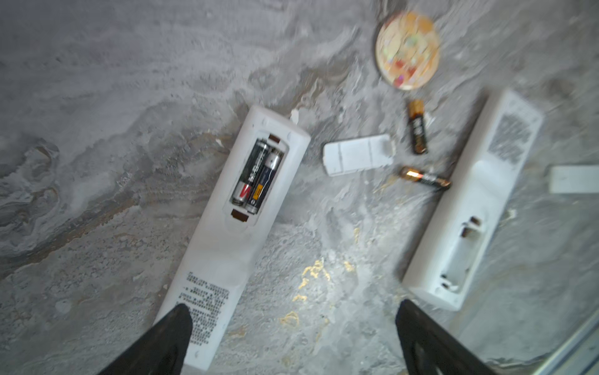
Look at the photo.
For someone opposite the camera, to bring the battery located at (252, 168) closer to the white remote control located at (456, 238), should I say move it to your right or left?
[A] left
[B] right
[A] left
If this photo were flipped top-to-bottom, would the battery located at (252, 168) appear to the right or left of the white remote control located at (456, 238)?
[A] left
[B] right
[A] left
